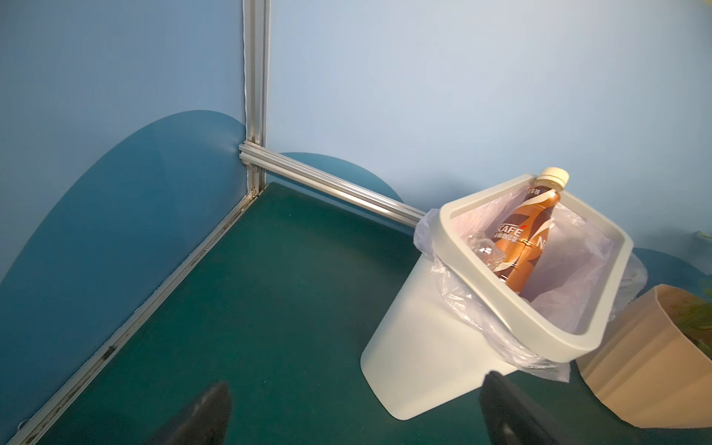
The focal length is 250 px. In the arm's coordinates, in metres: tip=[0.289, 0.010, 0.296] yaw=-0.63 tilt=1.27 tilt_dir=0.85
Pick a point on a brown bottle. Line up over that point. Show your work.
Brown bottle: at (520, 237)
Going straight down, the gripper lands: below the picture
Error right in the picture ≈ 0.224 m
Error up in the picture ≈ 0.180 m
Picture right, in the arm's axes = (cos(yaw), sin(yaw)) = (cos(-0.63), sin(-0.63)) = (0.808, -0.589)
Picture up, in the arm's axes = (-sin(yaw), cos(yaw)) = (0.589, 0.808)
Move = error right * picture right + error up * picture up = 0.224 * (0.808, -0.589) + 0.180 * (0.589, 0.808) = (0.287, 0.014) m
New position = tip + move = (0.289, 0.010) + (0.287, 0.014) = (0.576, 0.024) m
Distance to move = sqrt(0.287^2 + 0.014^2) = 0.287 m
Lined up before the move (within 0.02 m)? 0.287 >= 0.02, so no
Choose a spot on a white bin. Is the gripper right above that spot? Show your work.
White bin: at (428, 359)
Going straight down, the gripper lands: below the picture
Error right in the picture ≈ 0.122 m
Error up in the picture ≈ 0.070 m
Picture right, in the arm's axes = (cos(yaw), sin(yaw)) = (cos(-0.63), sin(-0.63)) = (0.808, -0.589)
Picture up, in the arm's axes = (-sin(yaw), cos(yaw)) = (0.589, 0.808)
Move = error right * picture right + error up * picture up = 0.122 * (0.808, -0.589) + 0.070 * (0.589, 0.808) = (0.140, -0.015) m
New position = tip + move = (0.289, 0.010) + (0.140, -0.015) = (0.429, -0.005) m
Distance to move = sqrt(0.140^2 + (-0.015)^2) = 0.141 m
Lined up (within 0.02 m)? 0.141 >= 0.02, so no
